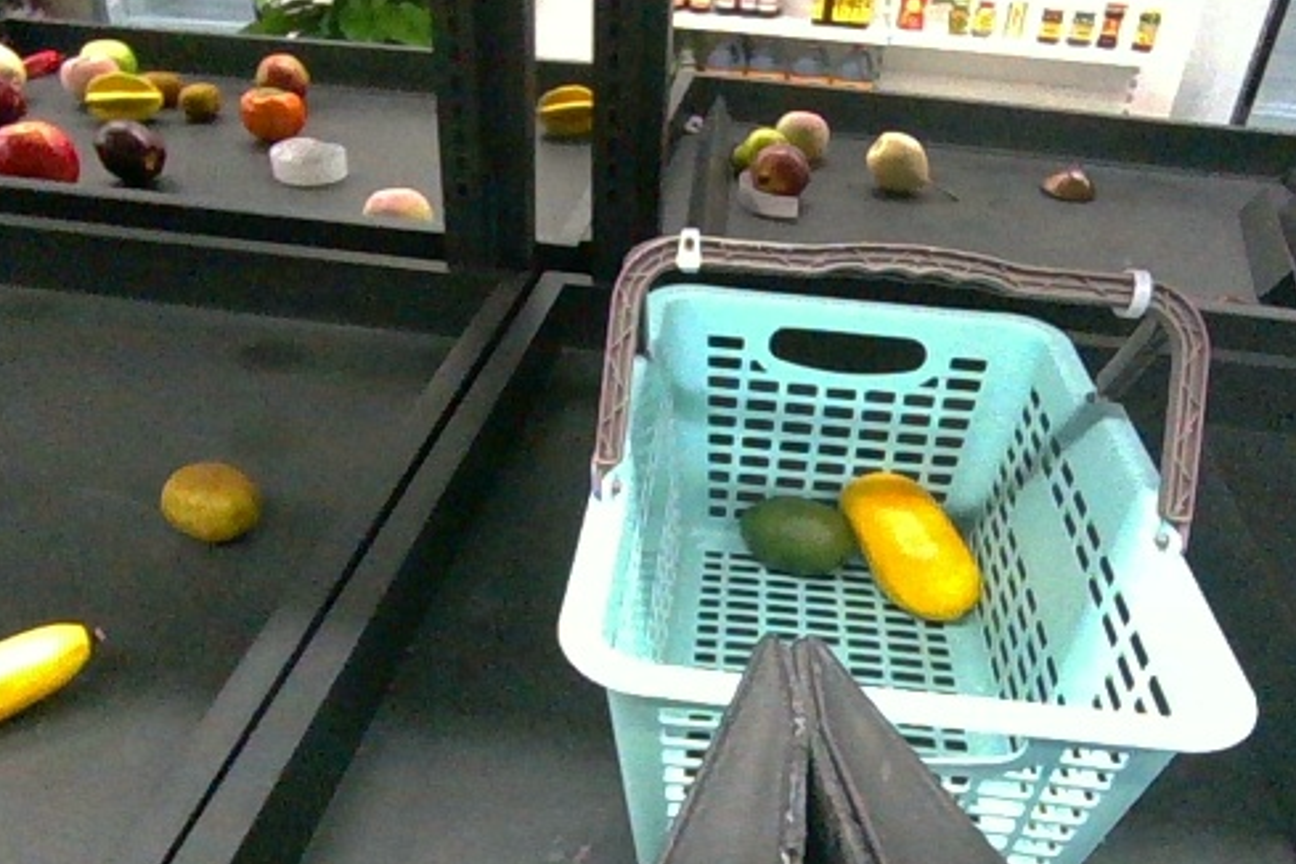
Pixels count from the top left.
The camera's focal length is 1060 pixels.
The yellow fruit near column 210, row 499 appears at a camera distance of 75.3 cm.
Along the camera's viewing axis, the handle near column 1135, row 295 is 49.0 cm out.
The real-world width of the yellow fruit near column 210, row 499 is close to 6.8 cm.
